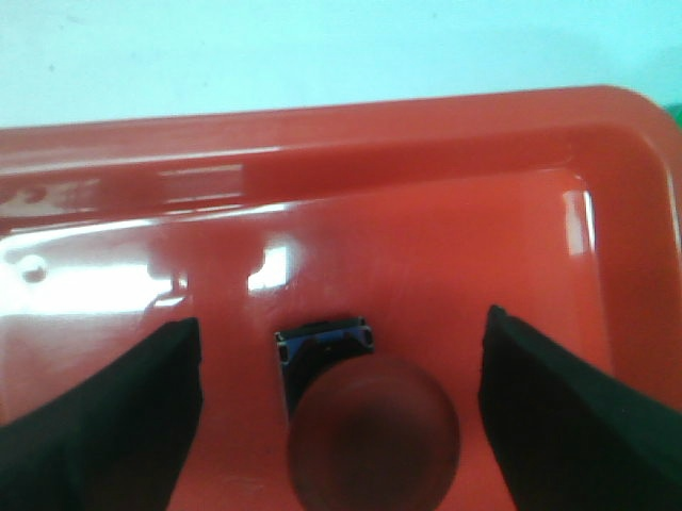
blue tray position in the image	Not in the image.
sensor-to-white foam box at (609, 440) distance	Not in this picture.
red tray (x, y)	(426, 160)
